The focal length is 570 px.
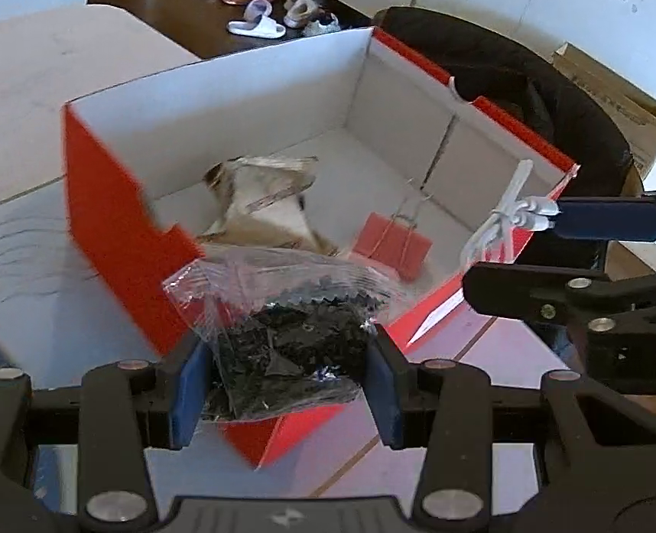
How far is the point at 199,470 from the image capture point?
11.34 inches

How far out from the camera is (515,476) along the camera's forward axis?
328mm

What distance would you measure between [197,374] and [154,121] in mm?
271

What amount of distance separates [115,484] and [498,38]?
2.459 feet

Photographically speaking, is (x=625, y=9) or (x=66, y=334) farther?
(x=625, y=9)

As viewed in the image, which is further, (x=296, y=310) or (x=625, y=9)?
(x=625, y=9)

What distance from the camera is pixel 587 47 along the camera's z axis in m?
1.618

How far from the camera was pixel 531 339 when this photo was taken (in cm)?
40.9

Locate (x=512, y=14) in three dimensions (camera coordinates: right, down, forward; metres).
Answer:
(0.641, -0.834, 1.733)

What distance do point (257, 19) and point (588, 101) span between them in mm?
1868

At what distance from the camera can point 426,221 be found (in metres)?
0.467

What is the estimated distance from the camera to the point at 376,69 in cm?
47.0

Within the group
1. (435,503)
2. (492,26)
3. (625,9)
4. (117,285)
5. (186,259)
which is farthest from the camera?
(492,26)

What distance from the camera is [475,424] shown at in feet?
0.274

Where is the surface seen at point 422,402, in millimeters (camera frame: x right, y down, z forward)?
(18, 25, 103)

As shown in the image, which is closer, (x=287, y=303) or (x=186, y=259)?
(x=287, y=303)

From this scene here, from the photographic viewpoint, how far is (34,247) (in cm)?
35.2

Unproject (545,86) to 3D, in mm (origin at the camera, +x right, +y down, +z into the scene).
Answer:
(277, -219, 658)

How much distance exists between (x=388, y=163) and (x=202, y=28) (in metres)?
1.962

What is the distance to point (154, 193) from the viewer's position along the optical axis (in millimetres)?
398

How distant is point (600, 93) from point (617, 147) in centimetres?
108.5

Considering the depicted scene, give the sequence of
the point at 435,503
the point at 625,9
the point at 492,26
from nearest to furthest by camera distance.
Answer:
the point at 435,503
the point at 625,9
the point at 492,26

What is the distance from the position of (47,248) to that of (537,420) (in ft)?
1.139
